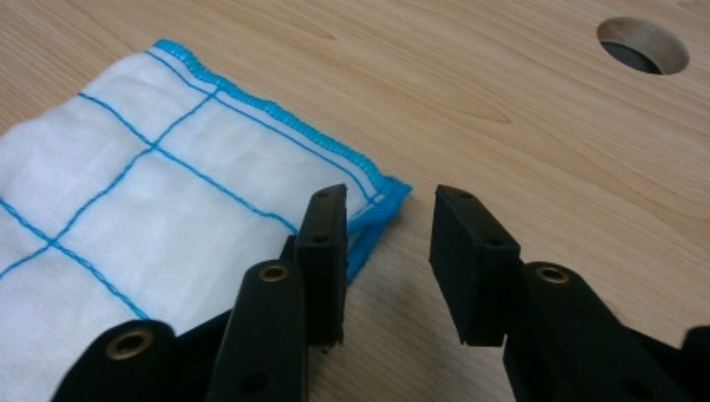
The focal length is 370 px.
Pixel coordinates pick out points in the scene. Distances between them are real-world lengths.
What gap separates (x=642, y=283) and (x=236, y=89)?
0.593 ft

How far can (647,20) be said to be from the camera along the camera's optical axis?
8.47 inches

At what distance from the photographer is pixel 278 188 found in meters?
0.142

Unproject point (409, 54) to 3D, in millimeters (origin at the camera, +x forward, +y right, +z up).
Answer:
(187, 28, 75)

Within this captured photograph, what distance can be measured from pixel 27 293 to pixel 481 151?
174mm

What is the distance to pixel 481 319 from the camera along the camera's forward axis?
3.04 inches

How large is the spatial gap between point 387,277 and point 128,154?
108mm

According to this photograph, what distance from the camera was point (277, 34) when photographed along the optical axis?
18.8 centimetres

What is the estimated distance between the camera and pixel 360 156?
15.1cm

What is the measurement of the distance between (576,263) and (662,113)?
0.104 metres

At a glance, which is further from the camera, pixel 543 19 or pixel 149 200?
pixel 543 19

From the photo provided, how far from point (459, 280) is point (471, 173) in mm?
80

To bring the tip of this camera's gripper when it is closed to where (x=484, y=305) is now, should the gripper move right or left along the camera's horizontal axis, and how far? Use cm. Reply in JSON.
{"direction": "right", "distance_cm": 1.8}

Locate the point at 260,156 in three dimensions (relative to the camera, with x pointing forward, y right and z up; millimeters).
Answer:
(149, -38, 18)

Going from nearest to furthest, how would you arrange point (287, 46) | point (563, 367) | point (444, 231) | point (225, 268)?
point (563, 367) → point (444, 231) → point (225, 268) → point (287, 46)

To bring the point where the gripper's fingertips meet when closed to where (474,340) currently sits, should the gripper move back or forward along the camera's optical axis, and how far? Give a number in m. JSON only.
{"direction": "back", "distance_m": 0.033}

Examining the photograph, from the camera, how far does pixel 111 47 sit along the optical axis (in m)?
0.176

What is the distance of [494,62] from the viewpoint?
18.8 centimetres

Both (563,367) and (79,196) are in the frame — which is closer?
(563,367)

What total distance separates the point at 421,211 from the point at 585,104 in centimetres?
10.7

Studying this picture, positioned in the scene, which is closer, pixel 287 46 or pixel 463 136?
pixel 463 136

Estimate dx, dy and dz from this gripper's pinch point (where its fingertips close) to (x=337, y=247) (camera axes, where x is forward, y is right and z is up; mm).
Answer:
(-38, -12, -3)

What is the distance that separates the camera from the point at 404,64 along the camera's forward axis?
183mm

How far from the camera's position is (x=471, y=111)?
0.558ft

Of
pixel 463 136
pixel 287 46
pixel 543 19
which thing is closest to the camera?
pixel 463 136

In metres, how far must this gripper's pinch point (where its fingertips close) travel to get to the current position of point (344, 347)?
0.042

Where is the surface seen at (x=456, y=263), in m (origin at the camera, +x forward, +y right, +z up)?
(0.084, 0.024, -0.015)
